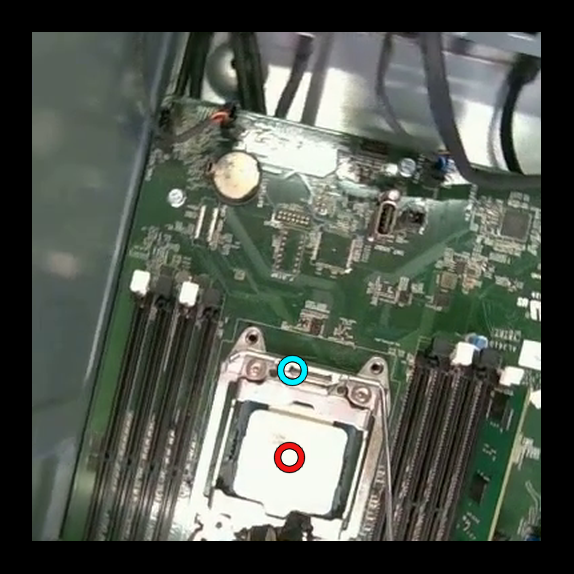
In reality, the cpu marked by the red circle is 4.4 cm wide.
